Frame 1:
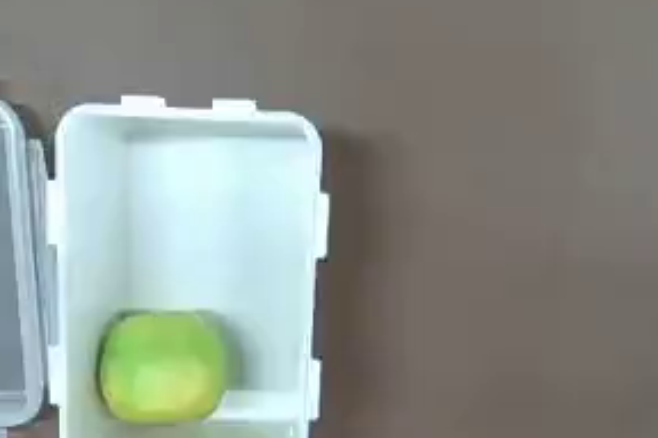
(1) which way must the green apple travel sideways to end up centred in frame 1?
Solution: Right.
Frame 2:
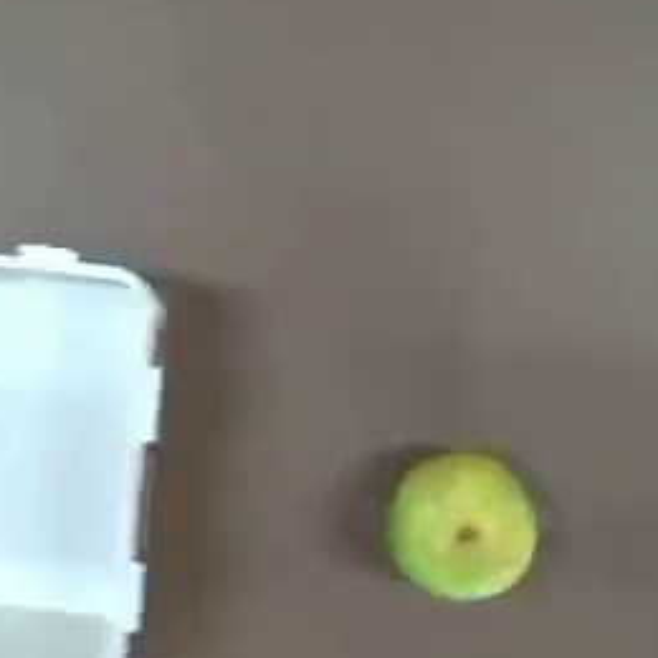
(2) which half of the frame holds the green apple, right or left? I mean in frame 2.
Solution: Right.
